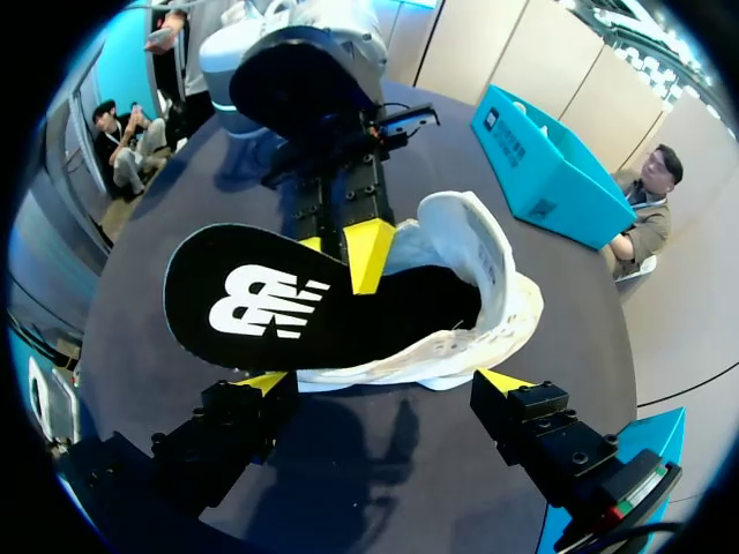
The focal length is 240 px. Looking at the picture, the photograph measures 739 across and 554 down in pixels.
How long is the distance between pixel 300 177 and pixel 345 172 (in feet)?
0.13

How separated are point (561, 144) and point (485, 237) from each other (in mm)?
733

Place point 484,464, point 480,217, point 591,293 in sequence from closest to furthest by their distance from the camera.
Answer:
point 480,217 < point 484,464 < point 591,293

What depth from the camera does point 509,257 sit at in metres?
0.09

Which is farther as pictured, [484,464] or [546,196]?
[546,196]

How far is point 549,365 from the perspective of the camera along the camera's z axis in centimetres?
25.1

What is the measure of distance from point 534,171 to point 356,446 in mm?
436

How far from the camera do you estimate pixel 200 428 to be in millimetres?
47

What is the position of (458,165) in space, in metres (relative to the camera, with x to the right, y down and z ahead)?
(0.135, -0.218, 0.397)

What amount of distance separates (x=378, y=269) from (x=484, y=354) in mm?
122

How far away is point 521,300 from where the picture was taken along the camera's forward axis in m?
0.20

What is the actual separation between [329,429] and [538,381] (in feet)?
0.80

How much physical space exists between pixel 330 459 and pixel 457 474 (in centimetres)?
12.3

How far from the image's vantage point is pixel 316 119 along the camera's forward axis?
0.406ft

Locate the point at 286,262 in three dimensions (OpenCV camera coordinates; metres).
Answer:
(-0.042, -0.009, 0.098)

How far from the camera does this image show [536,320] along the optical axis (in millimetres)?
211

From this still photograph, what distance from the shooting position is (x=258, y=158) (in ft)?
1.01

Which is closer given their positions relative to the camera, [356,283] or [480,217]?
[480,217]

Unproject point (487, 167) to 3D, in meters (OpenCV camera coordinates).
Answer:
(0.206, -0.235, 0.422)

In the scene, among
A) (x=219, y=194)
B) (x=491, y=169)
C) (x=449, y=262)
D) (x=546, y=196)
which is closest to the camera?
(x=449, y=262)

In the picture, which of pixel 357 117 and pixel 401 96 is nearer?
pixel 357 117

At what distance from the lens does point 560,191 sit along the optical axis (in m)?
0.29

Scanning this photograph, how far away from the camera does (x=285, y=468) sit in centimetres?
15.3
